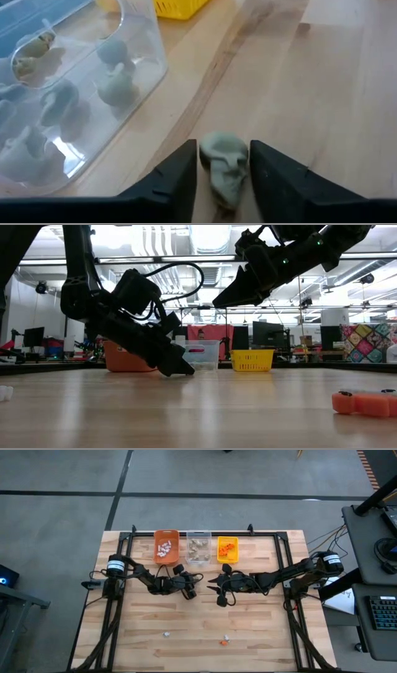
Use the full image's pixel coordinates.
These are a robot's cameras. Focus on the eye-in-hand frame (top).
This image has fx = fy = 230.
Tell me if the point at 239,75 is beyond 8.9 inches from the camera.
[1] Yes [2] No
2

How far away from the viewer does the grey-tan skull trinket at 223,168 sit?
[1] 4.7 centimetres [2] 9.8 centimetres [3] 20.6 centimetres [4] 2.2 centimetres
2

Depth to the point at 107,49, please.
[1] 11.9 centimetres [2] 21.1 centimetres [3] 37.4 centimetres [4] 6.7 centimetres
1

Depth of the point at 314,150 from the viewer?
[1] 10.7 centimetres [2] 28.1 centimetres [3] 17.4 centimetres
1

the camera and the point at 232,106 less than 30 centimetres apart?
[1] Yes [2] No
1

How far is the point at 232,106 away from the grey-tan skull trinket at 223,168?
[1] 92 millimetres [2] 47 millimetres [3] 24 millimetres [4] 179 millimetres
2

